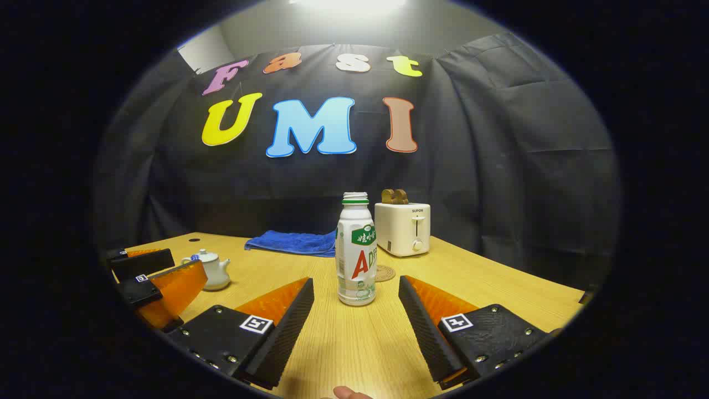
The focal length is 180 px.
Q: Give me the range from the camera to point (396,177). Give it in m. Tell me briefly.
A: Looks like 0.697 m.
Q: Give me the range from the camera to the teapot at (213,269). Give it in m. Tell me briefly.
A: Looks like 0.215 m.
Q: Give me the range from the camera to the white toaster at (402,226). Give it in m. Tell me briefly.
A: Looks like 0.454 m.
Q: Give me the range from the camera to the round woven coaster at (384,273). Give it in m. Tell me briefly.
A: Looks like 0.368 m.
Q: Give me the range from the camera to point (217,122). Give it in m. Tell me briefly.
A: Looks like 0.561 m.
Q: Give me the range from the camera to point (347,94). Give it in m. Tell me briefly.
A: Looks like 0.635 m.
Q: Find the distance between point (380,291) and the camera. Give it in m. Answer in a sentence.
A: It's 0.292 m away.
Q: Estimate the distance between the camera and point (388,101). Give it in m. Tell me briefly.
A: Around 0.669 m.
